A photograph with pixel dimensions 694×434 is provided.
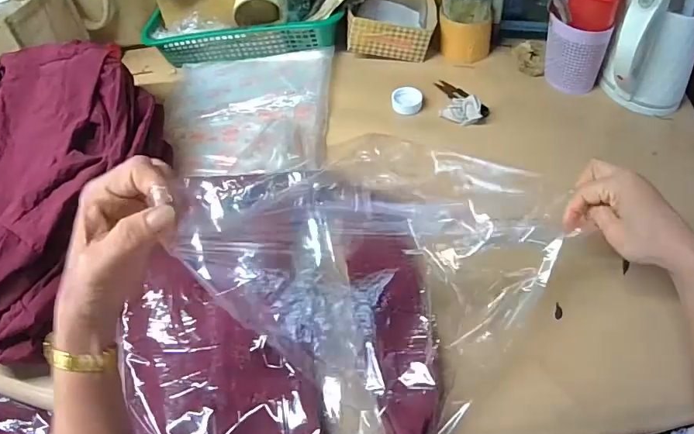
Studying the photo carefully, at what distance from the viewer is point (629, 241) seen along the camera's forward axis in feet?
1.10

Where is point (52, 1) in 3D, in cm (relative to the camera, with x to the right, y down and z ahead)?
(-48.2, -34.4, 60.7)

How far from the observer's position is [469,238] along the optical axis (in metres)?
0.42

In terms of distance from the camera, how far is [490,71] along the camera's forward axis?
67.5 cm

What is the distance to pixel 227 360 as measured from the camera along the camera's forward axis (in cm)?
43.4

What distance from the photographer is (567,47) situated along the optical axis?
1.881 ft

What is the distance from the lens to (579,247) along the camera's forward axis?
0.47 metres

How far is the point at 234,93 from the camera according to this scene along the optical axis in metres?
0.67

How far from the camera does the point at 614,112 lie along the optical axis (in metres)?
0.59

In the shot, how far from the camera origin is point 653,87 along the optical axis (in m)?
0.55
